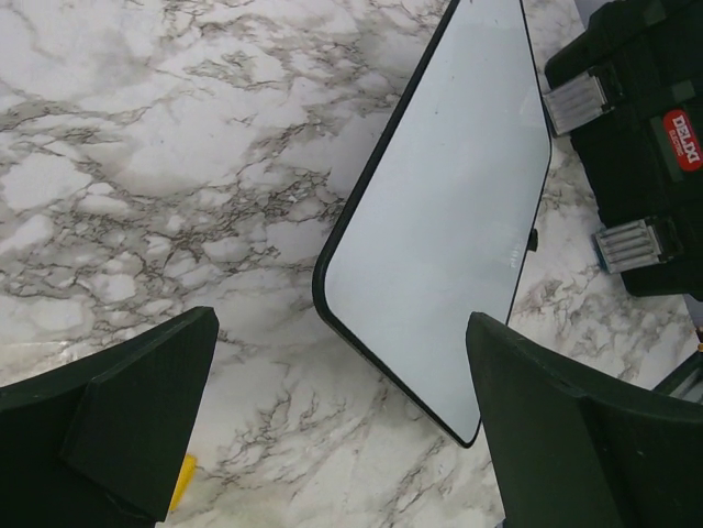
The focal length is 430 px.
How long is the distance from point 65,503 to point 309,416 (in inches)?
12.95

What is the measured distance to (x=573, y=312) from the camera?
0.59 metres

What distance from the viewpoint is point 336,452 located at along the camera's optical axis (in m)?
0.40

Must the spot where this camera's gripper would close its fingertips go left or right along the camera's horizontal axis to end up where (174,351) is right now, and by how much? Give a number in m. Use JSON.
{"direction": "left", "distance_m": 0.042}

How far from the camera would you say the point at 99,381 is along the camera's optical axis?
0.268 ft

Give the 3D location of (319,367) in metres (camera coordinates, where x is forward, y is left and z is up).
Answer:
(0.404, 0.033, -0.092)

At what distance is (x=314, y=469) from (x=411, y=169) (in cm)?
27.3

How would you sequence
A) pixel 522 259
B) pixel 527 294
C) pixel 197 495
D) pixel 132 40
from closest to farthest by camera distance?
pixel 197 495
pixel 132 40
pixel 522 259
pixel 527 294

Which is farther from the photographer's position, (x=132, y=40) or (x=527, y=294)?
(x=527, y=294)

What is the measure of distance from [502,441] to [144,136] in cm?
37.3

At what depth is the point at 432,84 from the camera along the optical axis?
0.31 m

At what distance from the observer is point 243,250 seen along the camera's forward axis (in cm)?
39.1

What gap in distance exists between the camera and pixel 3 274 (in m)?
0.30

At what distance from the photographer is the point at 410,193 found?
0.956 feet

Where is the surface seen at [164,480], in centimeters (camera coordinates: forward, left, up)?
(11.0, 4.9, -5.4)

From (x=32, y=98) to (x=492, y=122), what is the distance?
390 mm

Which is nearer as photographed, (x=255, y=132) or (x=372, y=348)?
(x=372, y=348)

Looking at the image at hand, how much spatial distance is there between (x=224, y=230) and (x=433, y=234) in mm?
187

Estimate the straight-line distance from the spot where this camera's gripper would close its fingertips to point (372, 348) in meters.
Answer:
0.12

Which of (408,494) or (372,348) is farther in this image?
(408,494)

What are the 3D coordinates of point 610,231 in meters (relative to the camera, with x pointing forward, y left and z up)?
(0.622, -0.373, 0.055)

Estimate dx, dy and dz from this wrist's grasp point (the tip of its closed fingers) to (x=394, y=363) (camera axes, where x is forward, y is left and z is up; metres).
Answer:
(0.142, -0.034, -0.045)

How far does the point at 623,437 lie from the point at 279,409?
13.71 inches

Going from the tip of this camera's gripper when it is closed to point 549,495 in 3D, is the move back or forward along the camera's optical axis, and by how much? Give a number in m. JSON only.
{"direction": "back", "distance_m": 0.064}

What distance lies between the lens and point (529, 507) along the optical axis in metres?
0.10

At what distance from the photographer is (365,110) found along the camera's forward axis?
48.7 centimetres

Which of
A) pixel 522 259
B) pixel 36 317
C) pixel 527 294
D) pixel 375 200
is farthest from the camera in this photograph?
pixel 527 294
